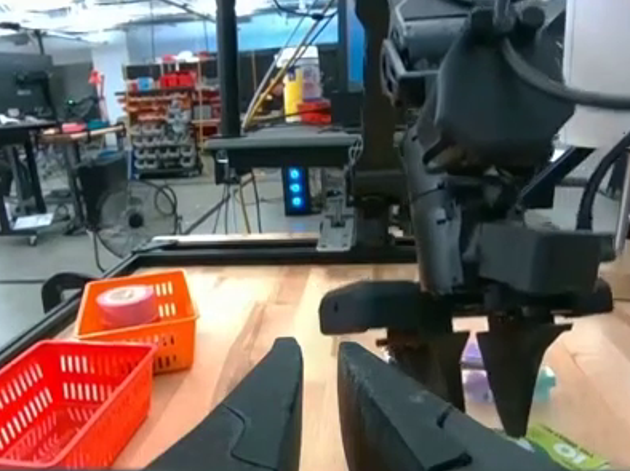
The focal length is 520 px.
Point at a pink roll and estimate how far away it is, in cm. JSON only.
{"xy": [127, 302], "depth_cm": 57.7}
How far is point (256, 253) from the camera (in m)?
0.873
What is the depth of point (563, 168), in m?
0.772
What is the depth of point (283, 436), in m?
0.068
